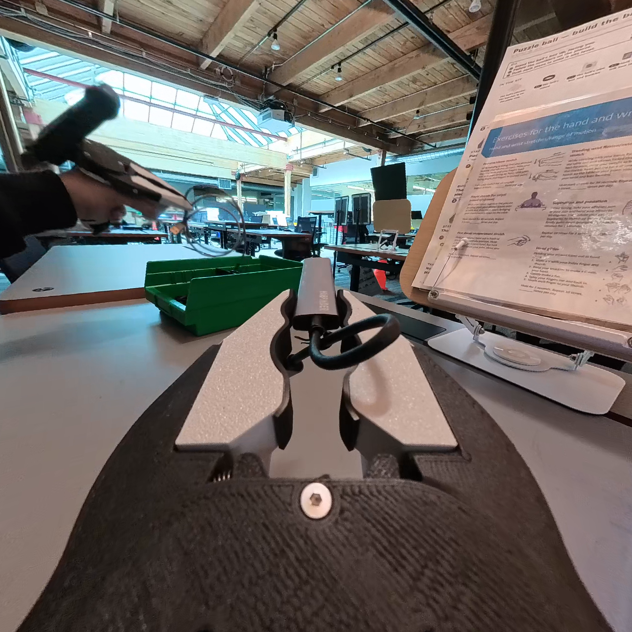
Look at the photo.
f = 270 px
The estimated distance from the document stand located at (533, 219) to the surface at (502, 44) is 612 millimetres.
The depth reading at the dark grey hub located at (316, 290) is 143 millimetres.
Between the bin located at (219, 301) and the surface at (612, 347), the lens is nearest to the surface at (612, 347).
